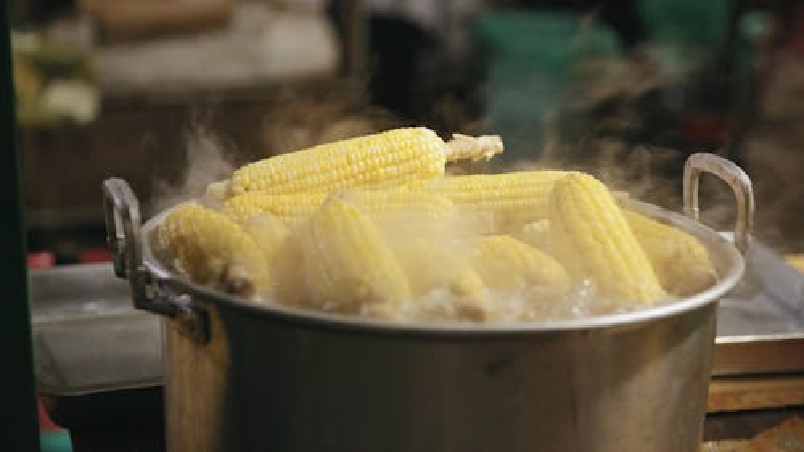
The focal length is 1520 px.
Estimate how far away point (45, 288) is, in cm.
152.0
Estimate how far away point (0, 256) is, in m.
0.999
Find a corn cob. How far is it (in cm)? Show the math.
Pixel: (357, 163)
Endpoints: (209, 189), (499, 140)
Size in pixels = √((499 - 209)² + (189 - 140)²) = 294 px
True size ≈ 23.2 cm
Depth = focal length × true size / size in pixels = 1520 × 23.2 / 294 = 119.9 cm
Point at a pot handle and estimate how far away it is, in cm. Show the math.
Pixel: (135, 267)
Endpoints: (103, 182), (201, 343)
Size in pixels = √((201 - 103)² + (343 - 182)²) = 188 px
True size ≈ 12.8 cm
Depth = focal length × true size / size in pixels = 1520 × 12.8 / 188 = 103.5 cm
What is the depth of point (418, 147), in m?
1.216
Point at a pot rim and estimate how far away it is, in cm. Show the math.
Pixel: (475, 330)
Endpoints: (156, 277), (740, 277)
Size in pixels = 740 - 156 = 584 px
True size ≈ 38.4 cm
Depth = focal length × true size / size in pixels = 1520 × 38.4 / 584 = 99.9 cm
